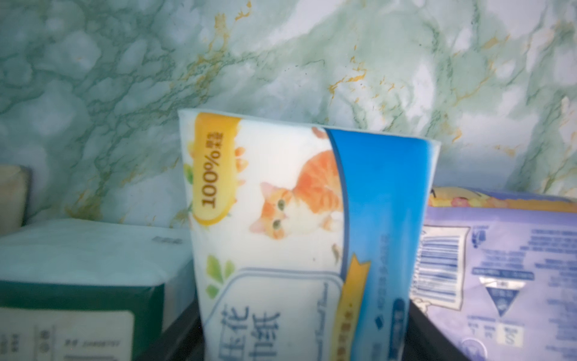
In the camera image, which way does the gripper travel when it goes straight from the blue-and-white cat-print pack at (297,219) over to the green-labelled pack at (78,265): left or right?
=> Left
Which side of the green-labelled pack at (78,265), right or left in the camera view, faces away from the blue-and-white cat-print pack at (297,219)?
=> Left
